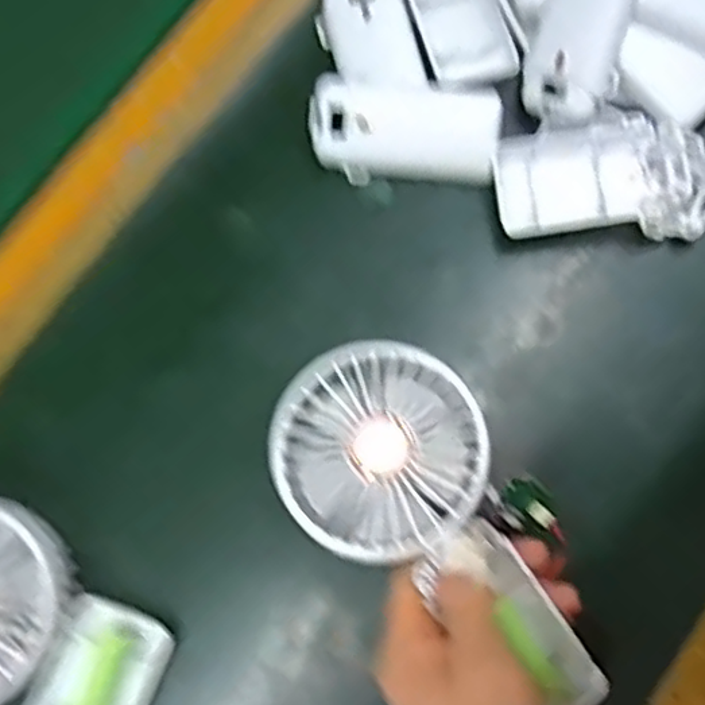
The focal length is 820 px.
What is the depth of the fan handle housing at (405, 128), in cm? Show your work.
Opposite edges: (307, 126), (499, 144)
Physical size ≈ 9.8 cm
Size in the image = √((499 - 307)² + (144 - 126)²) = 193 px
Distance from the camera = focal length × physical size / size in the image = 820 × 9.8 / 193 = 41.6 cm
